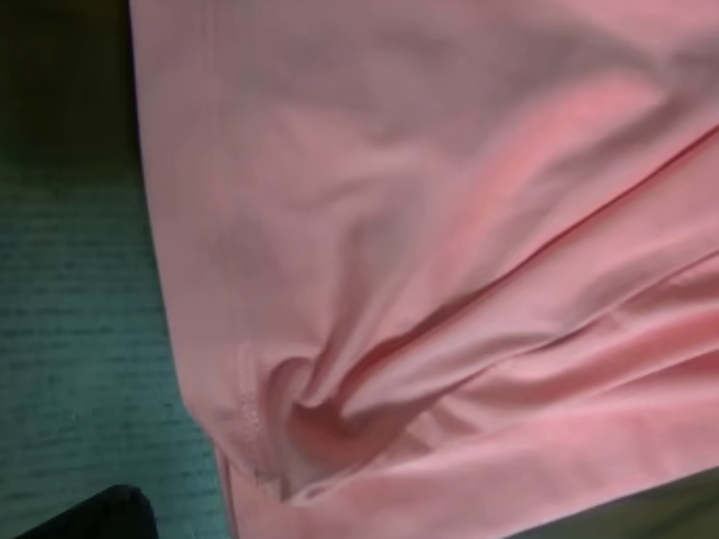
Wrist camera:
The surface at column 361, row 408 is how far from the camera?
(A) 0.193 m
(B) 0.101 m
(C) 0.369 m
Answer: A
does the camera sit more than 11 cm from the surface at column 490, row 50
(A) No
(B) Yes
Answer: B
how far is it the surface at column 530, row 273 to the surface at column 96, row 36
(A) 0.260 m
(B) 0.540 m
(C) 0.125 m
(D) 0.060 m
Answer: C
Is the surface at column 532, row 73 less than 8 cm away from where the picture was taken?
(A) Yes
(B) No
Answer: B
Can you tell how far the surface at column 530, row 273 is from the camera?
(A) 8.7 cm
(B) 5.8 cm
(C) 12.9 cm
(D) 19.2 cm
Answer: D
